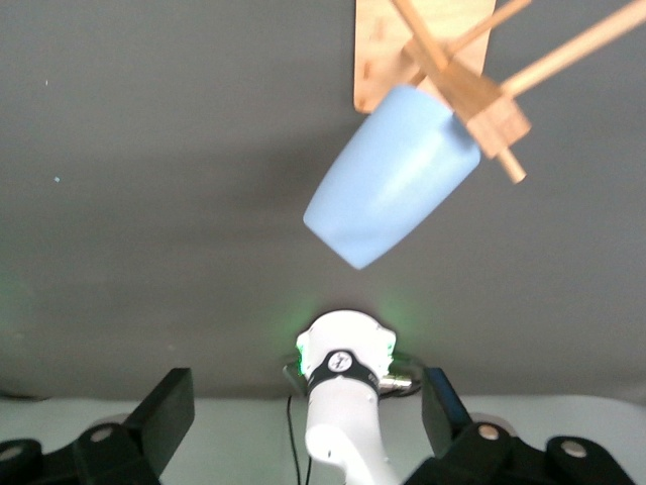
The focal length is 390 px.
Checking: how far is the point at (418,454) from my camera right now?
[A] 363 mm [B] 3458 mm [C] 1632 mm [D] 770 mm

D

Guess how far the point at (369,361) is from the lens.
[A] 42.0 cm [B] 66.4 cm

B

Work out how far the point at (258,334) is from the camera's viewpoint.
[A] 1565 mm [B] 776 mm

B

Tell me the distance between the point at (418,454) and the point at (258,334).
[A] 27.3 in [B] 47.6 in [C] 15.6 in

C

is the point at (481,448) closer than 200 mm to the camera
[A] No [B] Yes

B

